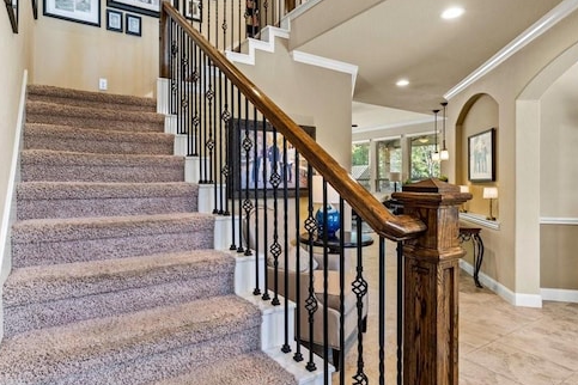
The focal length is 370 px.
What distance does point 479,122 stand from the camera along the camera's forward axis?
5076 millimetres

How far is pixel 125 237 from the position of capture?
1874 millimetres

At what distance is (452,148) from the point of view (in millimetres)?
5889

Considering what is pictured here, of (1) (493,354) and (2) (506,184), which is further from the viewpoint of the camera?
(2) (506,184)

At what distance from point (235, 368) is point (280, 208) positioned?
2.68 meters

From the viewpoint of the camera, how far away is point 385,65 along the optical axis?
4378mm

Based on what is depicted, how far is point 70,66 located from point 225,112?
2.72m

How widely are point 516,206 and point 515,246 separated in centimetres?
42

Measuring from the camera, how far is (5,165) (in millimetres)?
1576

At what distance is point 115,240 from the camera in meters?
1.85

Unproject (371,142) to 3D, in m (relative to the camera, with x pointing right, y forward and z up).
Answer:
(2.35, 11.05, 1.45)

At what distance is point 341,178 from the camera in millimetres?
1291

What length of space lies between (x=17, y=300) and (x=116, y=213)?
766mm

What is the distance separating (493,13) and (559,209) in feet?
7.72

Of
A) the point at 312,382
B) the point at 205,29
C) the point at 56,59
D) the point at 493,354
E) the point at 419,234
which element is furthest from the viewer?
the point at 205,29

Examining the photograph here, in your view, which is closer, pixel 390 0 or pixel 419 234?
pixel 419 234

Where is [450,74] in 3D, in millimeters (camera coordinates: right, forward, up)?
(1995, 4834, 1476)

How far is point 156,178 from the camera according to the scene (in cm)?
243

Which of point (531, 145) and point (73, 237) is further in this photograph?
point (531, 145)

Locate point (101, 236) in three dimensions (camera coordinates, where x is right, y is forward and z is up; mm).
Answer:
(-953, 1807, -221)

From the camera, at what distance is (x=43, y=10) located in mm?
3603

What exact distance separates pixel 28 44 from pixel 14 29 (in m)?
1.37

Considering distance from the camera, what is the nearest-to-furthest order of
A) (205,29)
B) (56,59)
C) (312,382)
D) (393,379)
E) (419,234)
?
(419,234) < (312,382) < (393,379) < (56,59) < (205,29)
